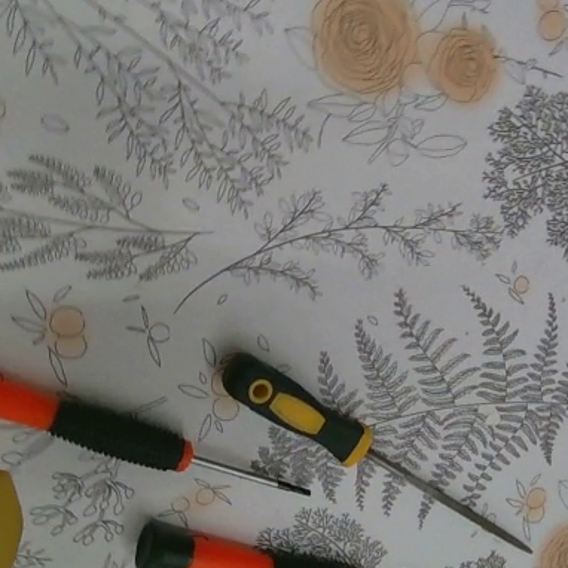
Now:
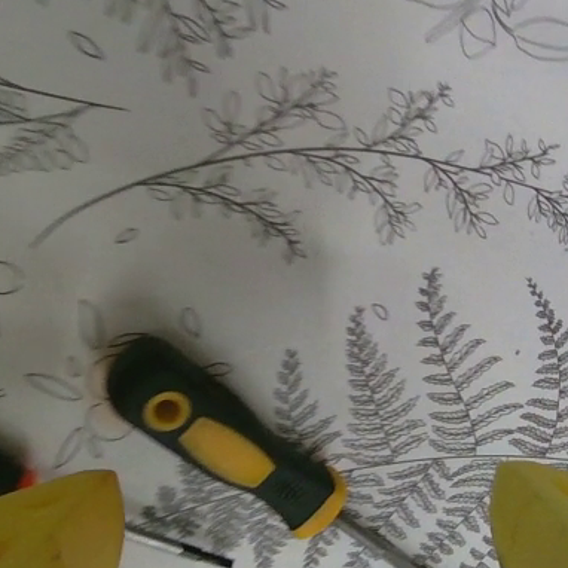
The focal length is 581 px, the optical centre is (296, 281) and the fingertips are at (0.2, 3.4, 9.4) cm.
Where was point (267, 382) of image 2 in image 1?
[312, 373]
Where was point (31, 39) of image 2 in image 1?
[163, 207]
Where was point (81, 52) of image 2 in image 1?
[188, 208]
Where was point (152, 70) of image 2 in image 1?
[224, 210]
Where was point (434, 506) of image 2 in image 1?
[435, 444]
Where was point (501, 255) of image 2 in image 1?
[441, 274]
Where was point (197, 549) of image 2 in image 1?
[286, 483]
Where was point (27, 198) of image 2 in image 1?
[169, 288]
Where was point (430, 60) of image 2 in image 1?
[373, 172]
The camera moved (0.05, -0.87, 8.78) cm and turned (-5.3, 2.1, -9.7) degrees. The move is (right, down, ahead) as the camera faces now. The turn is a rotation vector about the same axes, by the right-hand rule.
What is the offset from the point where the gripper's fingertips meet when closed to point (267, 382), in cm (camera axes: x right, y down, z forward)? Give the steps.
Match in image 1: (312, 373)
Lens distortion: small
Without the rotation = (312, 373) rotated by (5.3, -2.1, 9.7) degrees = (280, 318)
Disparity in y = 318 − 382 = -64 px
Pixels from centre = 318 − 281 = 37 px
Depth = (focal length × move down − pixels from centre × move ahead) / disparity = (581 × (-0.87) − 37 × 8.78) / (-64) = (-505.47 − 324.86) / (-64) = -830.33 / (-64) = 13.0 cm
Right of the camera = (x − centre x) × depth / focal length = (267 − 296) × 13.0 / 581 = -0.6 cm
Down from the camera = (y − centre y) × depth / focal length = (382 − 281) × 13.0 / 581 = 2.3 cm
From the fingertips = (right, down, depth) − fingertips = (-0.6, 2.3, 13.0) − (0.2, 3.4, 9.4) = (-0.8, -1.1, 3.6) cm
Between the fingers? no
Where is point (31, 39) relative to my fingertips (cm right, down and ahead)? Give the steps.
Match in image 1: (163, 207)
Lens distortion: small
Without the rotation = (163, 207) rotated by (5.3, -2.1, 9.7) degrees = (157, 127)
Disparity in x = 157 − 31 = 126 px
Pixels from centre = 157 − 296 = -139 px
Depth = (focal length × move right − pixels from centre × move ahead) / disparity = (581 × 0.05 − (-139) × 8.78) / 126 = (29.05 − (-1220.42)) / 126 = 1249.47 / 126 = 9.9 cm
Right of the camera = (x − centre x) × depth / focal length = (31 − 296) × 9.9 / 581 = -4.5 cm
Down from the camera = (y − centre y) × depth / focal length = (39 − 281) × 9.9 / 581 = -4.1 cm
From the fingertips = (right, down, depth) − fingertips = (-4.5, -4.1, 9.9) − (0.2, 3.4, 9.4) = (-4.7, -7.5, 0.5) cm
Between the fingers? no
